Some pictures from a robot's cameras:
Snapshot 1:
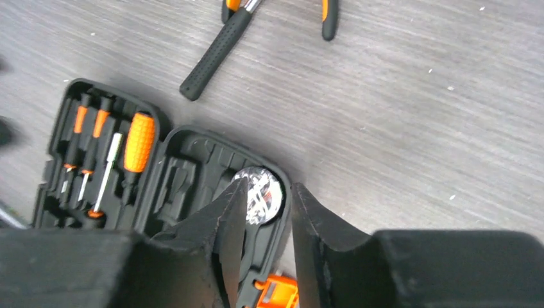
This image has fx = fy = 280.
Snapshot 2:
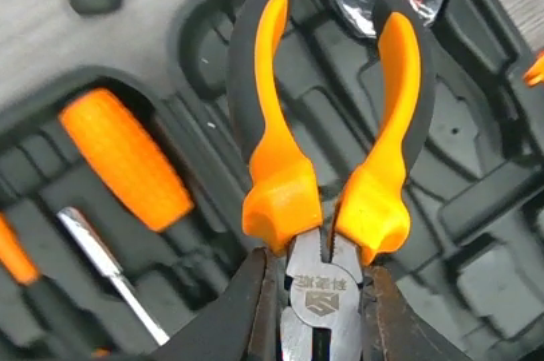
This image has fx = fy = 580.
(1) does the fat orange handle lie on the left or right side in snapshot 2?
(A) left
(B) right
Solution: A
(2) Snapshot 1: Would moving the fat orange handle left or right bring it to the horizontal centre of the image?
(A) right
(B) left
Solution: A
